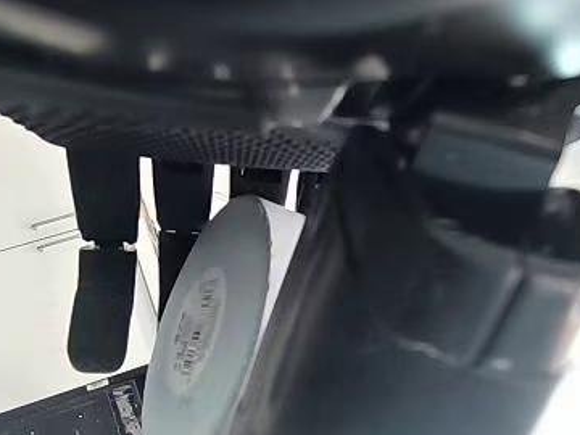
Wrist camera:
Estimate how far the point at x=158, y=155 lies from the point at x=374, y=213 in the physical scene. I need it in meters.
Approx. 0.067 m.
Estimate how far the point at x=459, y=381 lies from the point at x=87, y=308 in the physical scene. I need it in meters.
Approx. 0.117 m.
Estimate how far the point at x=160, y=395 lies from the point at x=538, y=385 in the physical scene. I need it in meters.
Approx. 0.093 m.
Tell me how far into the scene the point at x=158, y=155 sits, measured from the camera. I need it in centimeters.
Approx. 11.1 cm.
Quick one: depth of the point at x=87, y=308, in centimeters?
Approx. 14.2 cm.
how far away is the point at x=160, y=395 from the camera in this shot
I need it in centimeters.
Approx. 12.2 cm.
